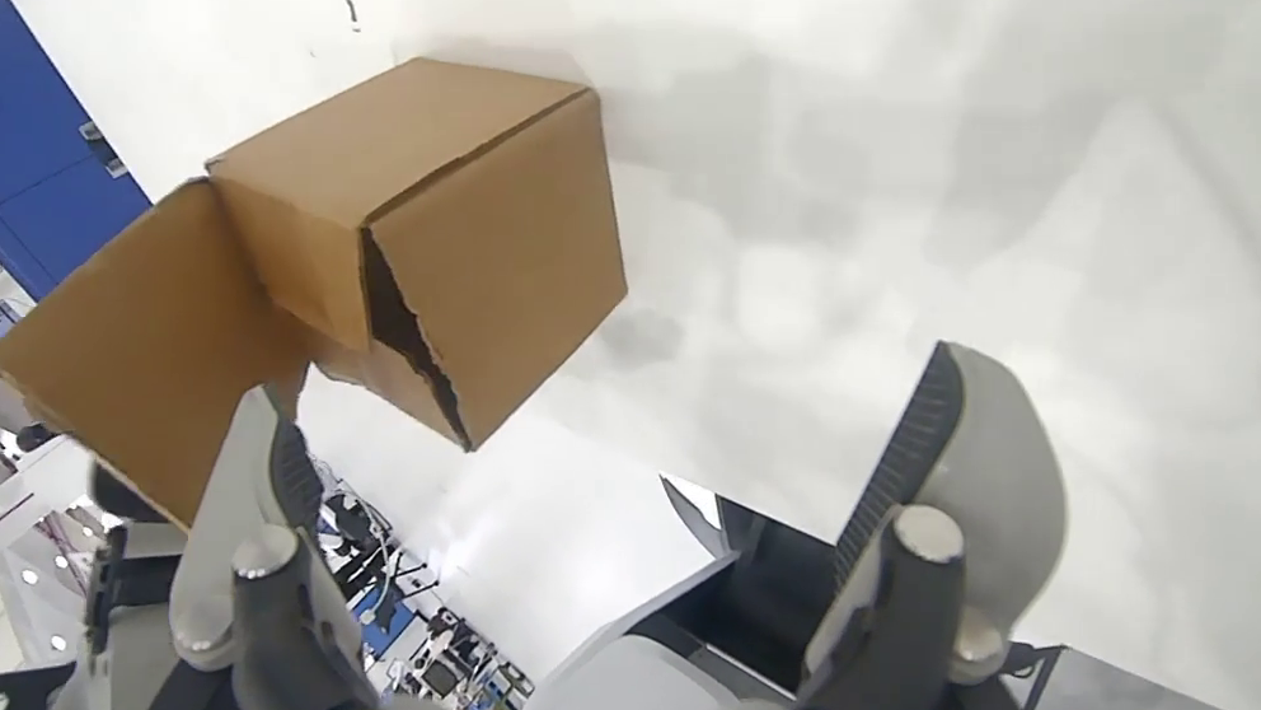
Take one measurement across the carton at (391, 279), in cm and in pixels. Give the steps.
Physical size ≈ 15.4 cm
Edge pixels: (75, 438), (608, 171)
Apparent size = √((608 − 75)² + (438 − 171)²) = 596 px
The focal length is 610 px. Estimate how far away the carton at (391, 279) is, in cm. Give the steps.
Distance from the camera = focal length × physical size ÷ apparent size = 610 × 15.4 ÷ 596 = 15.8 cm
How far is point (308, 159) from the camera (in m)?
0.155
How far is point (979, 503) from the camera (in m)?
0.079
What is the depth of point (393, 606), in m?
4.120
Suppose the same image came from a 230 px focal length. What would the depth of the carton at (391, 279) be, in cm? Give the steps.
Distance from the camera = focal length × physical size ÷ apparent size = 230 × 15.4 ÷ 596 = 5.9 cm
